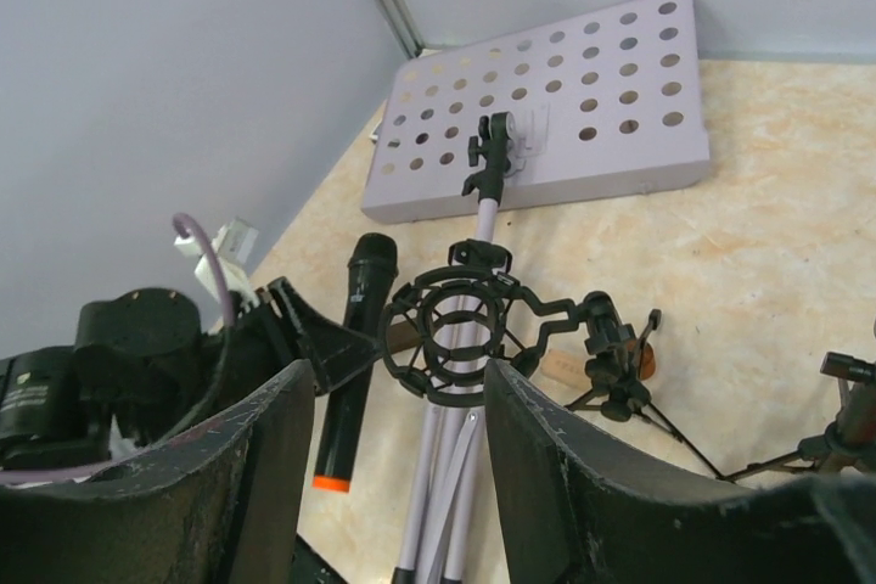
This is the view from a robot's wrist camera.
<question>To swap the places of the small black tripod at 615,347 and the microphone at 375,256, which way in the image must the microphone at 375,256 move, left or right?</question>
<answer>right</answer>
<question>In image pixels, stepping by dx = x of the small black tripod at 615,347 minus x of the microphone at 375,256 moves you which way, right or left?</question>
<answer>right</answer>
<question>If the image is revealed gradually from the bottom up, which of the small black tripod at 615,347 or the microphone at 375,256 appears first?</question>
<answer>the small black tripod</answer>
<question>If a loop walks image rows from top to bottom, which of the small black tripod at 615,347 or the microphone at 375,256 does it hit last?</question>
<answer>the small black tripod</answer>
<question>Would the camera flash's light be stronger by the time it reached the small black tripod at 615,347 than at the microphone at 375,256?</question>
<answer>yes</answer>
